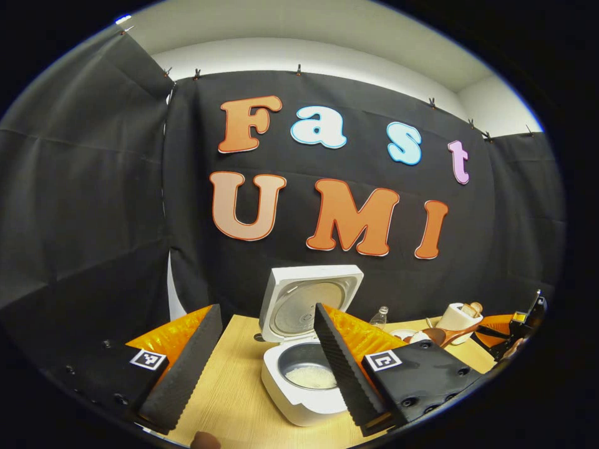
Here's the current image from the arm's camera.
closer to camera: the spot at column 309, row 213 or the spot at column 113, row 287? Looks like the spot at column 113, row 287.
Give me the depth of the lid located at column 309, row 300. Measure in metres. The depth is 0.385 metres.
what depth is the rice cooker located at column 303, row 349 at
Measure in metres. 0.408 metres, roughly.
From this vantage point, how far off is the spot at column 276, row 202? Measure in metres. It's roughly 0.766 metres from the lens.
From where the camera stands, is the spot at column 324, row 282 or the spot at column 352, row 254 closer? The spot at column 324, row 282, by the look of it.
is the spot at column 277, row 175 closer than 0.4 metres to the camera No.
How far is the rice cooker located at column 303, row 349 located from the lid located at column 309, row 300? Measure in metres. About 0.176 metres apart.
